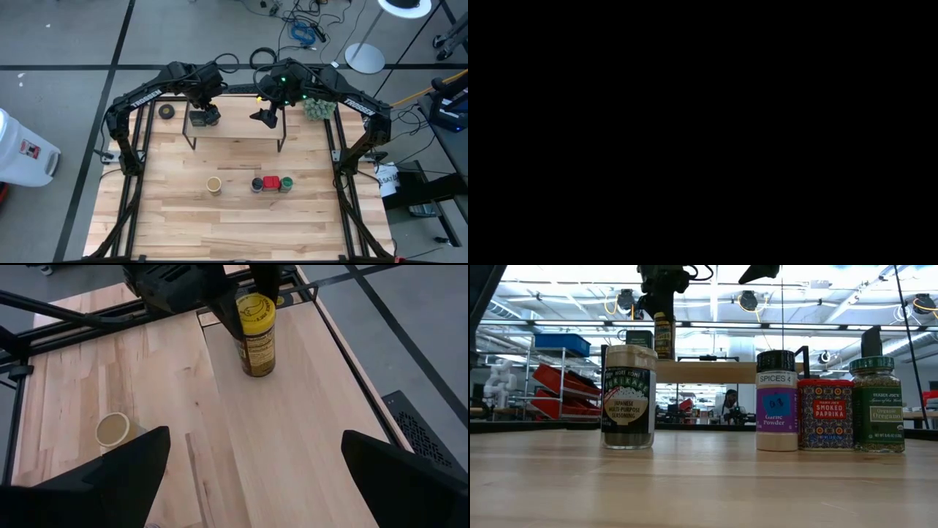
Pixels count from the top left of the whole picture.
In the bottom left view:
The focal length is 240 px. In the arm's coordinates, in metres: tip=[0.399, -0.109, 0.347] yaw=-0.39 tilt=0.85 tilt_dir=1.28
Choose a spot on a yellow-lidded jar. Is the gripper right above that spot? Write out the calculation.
Yellow-lidded jar: pixel (256, 334)
Going straight down, the gripper lands at: (262, 491)
Gap right in the picture ≈ 0.002 m
Gap up in the picture ≈ 0.145 m
Picture right, in the arm's axes = (cos(yaw), sin(yaw)) = (cos(-0.39), sin(-0.39)) = (0.925, -0.380)
Picture up, in the arm's axes = (-sin(yaw), cos(yaw)) = (0.380, 0.925)
Move = gap right × picture right + gap up × picture up = 0.002 × (0.925, -0.380) + 0.145 × (0.380, 0.925) = (0.057, 0.133) m
Target = tip + move = (0.399, -0.109) + (0.057, 0.133) = (0.456, 0.024) m
Distance to move = √(0.057² + 0.133²) = 0.145 m
Lined up (within 0.02 m)? 0.145 ≥ 0.02, so no
